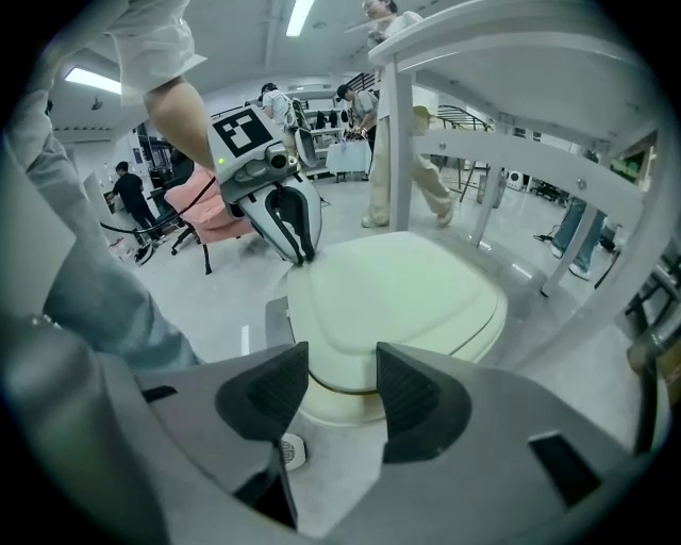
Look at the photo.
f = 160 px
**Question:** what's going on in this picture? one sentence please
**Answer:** a gripper is in front of a pale bin-like object with a rounded lid while another hand-held gripper touches its edge, in a busy room with several people around.

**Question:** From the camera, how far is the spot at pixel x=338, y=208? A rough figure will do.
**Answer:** Its depth is about 165 cm.

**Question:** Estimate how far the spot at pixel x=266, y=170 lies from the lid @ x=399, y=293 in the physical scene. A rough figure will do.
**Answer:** I'd say 20 cm.

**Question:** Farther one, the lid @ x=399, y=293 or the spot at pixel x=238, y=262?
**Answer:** The spot at pixel x=238, y=262, I'd say.

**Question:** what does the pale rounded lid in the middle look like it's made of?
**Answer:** smooth plastic

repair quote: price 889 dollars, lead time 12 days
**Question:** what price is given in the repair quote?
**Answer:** 889 dollars

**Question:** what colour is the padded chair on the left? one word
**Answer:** pink

